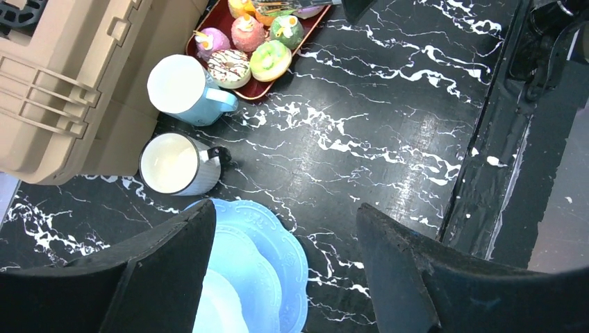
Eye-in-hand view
gap fingertips the light-blue mug located at <187, 96>: 30.6 cm
sideways alignment to the white mug located at <178, 162>: 14.8 cm left
the tan toolbox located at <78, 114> sideways distance from gripper: 23.3 cm left
the white mug located at <178, 162> forward separation from fingertips along the tool axis: 18.7 cm
camera-to-tan toolbox distance: 33.2 cm
measured fingertip distance to the green cake located at <287, 31>: 39.7 cm
